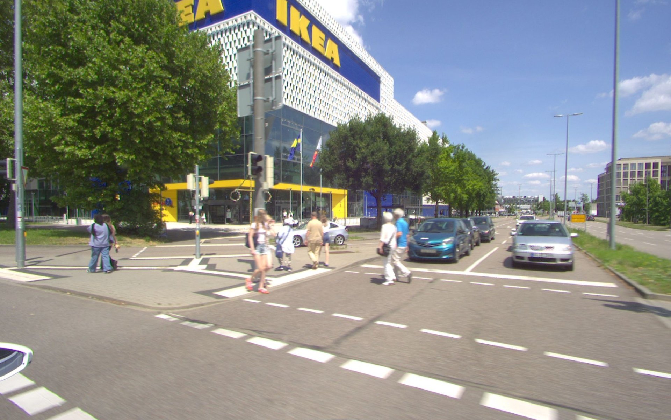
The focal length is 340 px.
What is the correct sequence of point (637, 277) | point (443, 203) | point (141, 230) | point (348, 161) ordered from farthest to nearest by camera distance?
point (443, 203) > point (348, 161) > point (141, 230) > point (637, 277)

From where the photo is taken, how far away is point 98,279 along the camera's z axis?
7.91 metres

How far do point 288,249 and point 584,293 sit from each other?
283 inches

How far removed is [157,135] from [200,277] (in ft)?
45.9

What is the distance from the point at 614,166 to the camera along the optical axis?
46.2 ft

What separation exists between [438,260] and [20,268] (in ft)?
41.8

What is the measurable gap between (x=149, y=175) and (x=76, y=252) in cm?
849

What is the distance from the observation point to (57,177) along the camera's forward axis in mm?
22964

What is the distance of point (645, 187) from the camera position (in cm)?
7866

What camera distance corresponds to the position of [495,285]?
25.9 feet

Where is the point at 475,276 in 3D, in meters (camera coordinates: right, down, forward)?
(3.69, 1.52, 9.07)

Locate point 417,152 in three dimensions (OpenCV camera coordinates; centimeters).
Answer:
(780, -582, 3275)

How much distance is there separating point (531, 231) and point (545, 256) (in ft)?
7.76

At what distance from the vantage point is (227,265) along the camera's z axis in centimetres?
1144

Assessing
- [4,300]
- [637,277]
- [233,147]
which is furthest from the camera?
[233,147]

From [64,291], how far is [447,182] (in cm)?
5471

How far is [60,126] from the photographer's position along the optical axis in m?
19.2

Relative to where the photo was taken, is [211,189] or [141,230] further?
[141,230]

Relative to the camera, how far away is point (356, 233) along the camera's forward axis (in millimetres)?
28630

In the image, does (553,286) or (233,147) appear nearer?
(553,286)

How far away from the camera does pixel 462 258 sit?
1315 centimetres

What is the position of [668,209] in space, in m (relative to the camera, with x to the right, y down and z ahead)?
(55.09, -1.16, 56.78)

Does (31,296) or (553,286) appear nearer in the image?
(31,296)
